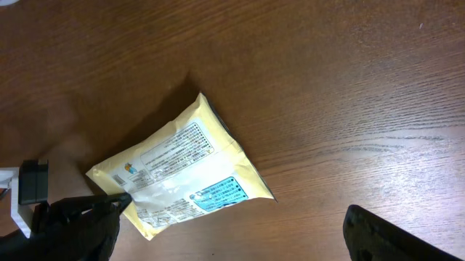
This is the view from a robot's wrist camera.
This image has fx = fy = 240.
**Is a left pan the correct fix for the barcode at column 118, row 180 being off-centre?**
yes

**Ignoring the half of the frame that the barcode at column 118, row 180 is missing from, which half remains to look at, right or left?**
left

